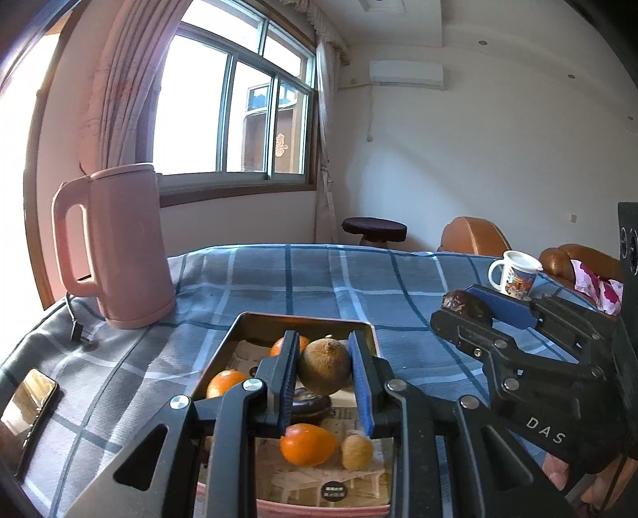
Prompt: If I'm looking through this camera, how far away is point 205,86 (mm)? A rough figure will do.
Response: Around 1000 millimeters.

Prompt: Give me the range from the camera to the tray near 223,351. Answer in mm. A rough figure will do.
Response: Around 211 millimeters.

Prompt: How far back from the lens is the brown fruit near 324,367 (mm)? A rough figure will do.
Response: Around 100 millimeters.

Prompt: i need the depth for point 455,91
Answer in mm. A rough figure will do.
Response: Around 1731 millimeters.

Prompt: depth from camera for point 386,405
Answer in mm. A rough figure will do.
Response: Around 72 millimeters.

